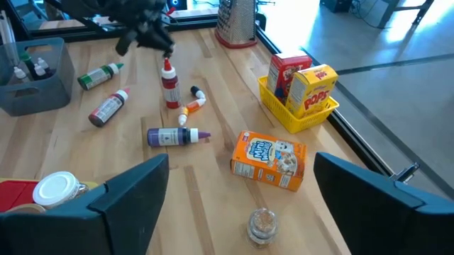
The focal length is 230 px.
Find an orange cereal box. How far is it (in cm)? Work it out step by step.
Position in the image: (268, 156)
Edge pixels: (235, 149), (304, 169)
Apparent size = √((304 − 235)² + (169 − 149)²) = 72 px
Actual size ≈ 11.9 cm
Distance from the camera = focal length × actual size ÷ apparent size = 230 × 11.9 ÷ 72 = 38.0 cm
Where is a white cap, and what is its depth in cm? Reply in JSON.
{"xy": [55, 190], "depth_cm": 27.1}
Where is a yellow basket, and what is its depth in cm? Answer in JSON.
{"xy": [295, 125], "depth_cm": 46.2}
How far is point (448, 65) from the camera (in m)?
2.314
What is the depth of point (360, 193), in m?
0.078
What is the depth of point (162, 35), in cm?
52.4
